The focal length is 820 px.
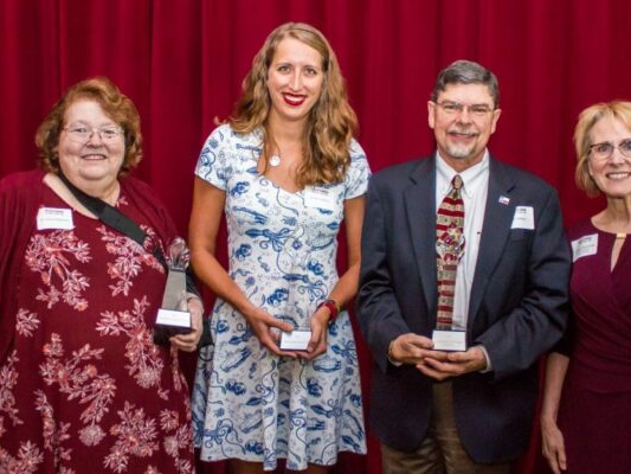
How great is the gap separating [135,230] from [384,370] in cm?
84

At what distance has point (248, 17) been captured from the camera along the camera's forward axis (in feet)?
11.0

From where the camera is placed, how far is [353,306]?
3.39 m

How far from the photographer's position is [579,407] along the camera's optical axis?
7.75 ft

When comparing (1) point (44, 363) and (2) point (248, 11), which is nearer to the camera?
(1) point (44, 363)

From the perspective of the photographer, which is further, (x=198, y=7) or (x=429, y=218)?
(x=198, y=7)

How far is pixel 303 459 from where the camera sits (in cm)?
267

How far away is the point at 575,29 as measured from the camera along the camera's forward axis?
336cm

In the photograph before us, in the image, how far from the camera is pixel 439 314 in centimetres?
234

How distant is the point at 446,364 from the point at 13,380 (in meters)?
1.22

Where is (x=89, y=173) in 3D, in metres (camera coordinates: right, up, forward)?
(-0.66, 0.19, 2.41)

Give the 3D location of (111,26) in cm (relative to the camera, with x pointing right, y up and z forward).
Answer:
(-85, 88, 345)

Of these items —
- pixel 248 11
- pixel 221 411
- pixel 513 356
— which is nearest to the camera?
pixel 513 356

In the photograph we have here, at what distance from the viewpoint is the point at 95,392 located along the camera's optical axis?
7.65 ft

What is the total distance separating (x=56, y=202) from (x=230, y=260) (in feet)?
2.03

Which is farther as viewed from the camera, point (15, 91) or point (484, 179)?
point (15, 91)

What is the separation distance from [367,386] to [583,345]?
50.8 inches

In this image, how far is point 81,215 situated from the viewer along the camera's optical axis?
2395 mm

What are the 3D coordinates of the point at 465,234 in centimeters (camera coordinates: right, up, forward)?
(44, 1, 238)

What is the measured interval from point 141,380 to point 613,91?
2.26 meters

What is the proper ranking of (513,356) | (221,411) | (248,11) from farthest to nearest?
(248,11), (221,411), (513,356)

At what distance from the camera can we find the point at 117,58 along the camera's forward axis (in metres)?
3.43

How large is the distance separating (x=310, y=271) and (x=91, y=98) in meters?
0.87
